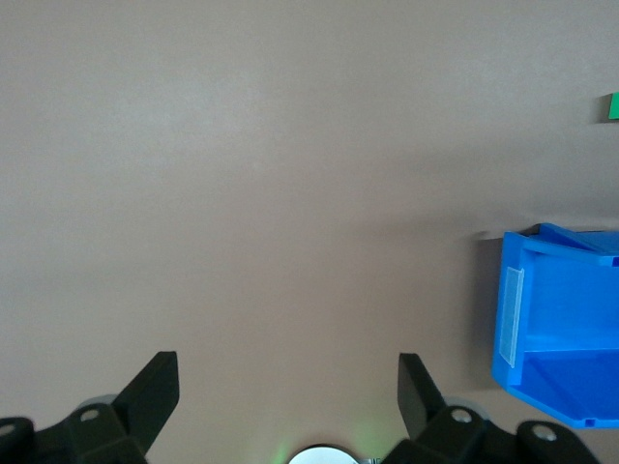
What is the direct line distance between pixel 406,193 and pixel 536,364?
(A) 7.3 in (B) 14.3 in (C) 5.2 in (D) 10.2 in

B

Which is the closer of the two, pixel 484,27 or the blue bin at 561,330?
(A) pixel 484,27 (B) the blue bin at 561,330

A

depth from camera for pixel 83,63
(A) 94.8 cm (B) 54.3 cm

B

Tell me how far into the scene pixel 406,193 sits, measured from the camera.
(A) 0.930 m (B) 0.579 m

B

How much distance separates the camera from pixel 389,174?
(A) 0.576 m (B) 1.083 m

A

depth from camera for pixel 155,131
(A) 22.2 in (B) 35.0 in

A

